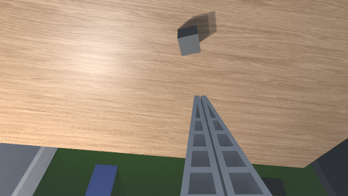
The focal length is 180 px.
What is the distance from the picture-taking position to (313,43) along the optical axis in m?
0.295

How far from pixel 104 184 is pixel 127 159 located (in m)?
0.391

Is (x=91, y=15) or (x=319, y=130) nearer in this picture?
(x=91, y=15)

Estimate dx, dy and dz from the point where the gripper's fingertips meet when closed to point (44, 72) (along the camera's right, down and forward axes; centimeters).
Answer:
(-27.1, -5.4, 21.9)

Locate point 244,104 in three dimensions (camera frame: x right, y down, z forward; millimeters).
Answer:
(159, 15, 400)

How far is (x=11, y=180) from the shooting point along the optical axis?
114.6cm

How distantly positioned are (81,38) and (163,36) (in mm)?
138

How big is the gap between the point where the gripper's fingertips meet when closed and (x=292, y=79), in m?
0.306

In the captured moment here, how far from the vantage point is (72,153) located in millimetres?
2136

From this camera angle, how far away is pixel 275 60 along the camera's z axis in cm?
31.8

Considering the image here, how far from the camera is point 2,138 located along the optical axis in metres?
0.525

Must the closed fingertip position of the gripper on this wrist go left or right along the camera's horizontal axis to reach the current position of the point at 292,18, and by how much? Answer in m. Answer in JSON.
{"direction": "right", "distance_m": 0.158}

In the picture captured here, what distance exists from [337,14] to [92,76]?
41.8 cm

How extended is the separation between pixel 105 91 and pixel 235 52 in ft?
0.886

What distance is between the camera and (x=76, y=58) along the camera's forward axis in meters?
0.325

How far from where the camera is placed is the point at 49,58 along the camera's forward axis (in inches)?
12.84

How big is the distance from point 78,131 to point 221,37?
0.433 meters

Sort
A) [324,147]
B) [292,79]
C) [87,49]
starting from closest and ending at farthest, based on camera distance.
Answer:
[87,49], [292,79], [324,147]

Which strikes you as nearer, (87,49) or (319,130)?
(87,49)

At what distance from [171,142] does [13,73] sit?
39.2cm

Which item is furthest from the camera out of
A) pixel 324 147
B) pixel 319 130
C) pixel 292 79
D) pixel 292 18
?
pixel 324 147

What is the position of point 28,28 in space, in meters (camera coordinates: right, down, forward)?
(-0.233, -0.112, 0.287)

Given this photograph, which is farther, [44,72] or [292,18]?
[44,72]

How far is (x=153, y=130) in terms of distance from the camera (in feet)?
1.559

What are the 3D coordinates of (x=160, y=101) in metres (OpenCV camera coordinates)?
(-0.030, 0.008, 0.399)

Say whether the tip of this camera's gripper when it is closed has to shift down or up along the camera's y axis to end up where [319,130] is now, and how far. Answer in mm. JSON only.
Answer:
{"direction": "down", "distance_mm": 78}

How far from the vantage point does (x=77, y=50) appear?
314 mm
